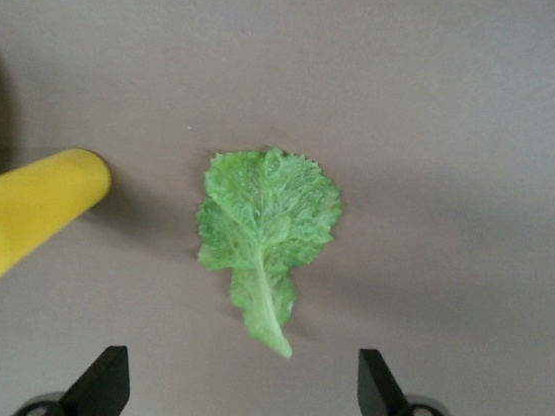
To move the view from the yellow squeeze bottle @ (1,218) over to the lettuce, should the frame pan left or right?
right
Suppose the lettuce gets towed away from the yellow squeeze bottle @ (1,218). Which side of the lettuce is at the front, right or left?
right
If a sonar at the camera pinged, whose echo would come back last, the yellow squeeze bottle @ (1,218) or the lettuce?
the lettuce
